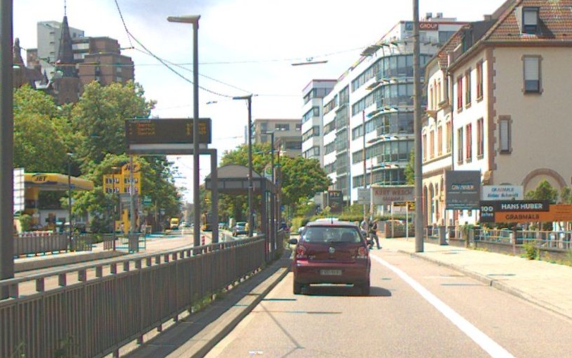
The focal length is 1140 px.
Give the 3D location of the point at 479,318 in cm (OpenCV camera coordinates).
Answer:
(300, 206, 1750)

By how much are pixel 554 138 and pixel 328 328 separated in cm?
5344

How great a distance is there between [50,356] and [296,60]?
45.6 meters

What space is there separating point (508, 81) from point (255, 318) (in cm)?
5178

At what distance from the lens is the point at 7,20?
27.5 ft

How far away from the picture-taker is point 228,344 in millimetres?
13495

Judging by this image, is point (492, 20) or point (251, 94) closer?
point (251, 94)

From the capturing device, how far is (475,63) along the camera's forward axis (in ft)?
231

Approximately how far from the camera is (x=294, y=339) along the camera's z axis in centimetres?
1408

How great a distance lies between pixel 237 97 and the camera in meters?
31.4

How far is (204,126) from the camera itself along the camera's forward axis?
22211 mm

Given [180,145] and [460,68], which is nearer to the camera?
[180,145]

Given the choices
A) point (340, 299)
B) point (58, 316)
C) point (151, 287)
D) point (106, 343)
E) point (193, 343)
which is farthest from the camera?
point (340, 299)

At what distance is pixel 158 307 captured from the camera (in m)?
14.3

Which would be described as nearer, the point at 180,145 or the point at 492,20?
the point at 180,145

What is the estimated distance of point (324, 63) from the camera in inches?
2127

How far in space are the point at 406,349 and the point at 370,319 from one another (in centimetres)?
424

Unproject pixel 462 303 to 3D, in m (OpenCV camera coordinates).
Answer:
(3.20, 2.16, 20.47)

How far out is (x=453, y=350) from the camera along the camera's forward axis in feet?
42.3

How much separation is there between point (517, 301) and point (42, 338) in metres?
14.1

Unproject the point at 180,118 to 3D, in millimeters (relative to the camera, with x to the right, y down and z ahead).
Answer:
(-2024, -1105, 22280)

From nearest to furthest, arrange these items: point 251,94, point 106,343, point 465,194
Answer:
1. point 106,343
2. point 251,94
3. point 465,194

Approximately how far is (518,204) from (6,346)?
47.5 m
